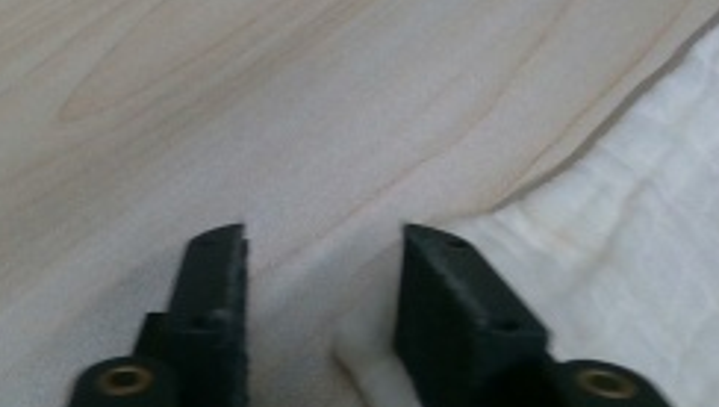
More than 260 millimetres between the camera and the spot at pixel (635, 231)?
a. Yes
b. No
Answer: b
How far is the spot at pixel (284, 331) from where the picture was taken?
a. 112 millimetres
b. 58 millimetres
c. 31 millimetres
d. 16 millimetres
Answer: a
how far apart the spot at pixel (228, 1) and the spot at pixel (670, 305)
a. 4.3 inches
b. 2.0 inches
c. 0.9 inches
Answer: a
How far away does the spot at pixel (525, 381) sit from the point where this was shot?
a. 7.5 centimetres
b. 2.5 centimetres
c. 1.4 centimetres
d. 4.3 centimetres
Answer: a
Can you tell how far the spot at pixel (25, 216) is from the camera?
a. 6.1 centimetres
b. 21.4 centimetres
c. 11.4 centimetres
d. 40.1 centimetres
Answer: c
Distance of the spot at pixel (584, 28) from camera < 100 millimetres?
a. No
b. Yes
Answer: a
